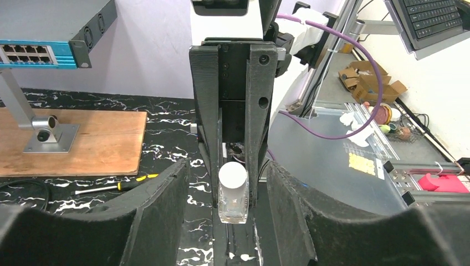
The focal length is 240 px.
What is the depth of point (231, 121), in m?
0.23
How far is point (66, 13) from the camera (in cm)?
43.2
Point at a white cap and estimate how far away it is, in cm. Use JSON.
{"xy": [232, 173], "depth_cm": 13.4}
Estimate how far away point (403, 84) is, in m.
2.48
